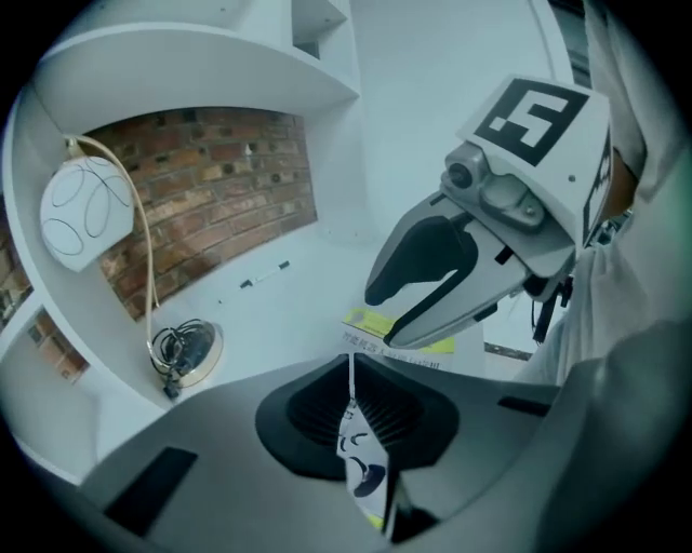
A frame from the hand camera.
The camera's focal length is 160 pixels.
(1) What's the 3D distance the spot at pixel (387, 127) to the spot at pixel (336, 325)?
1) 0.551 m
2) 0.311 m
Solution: 1) 0.551 m
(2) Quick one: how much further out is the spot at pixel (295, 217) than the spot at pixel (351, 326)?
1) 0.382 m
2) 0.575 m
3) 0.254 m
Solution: 1) 0.382 m
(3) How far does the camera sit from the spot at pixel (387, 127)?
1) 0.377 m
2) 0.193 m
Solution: 1) 0.377 m
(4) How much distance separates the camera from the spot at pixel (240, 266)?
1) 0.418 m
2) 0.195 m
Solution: 1) 0.418 m
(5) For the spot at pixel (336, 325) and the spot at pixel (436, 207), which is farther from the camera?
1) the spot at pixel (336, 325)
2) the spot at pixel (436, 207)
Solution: 1) the spot at pixel (336, 325)
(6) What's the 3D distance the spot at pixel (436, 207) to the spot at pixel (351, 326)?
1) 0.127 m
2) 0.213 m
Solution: 2) 0.213 m
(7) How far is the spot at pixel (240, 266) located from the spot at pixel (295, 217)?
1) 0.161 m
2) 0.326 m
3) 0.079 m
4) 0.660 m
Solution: 2) 0.326 m
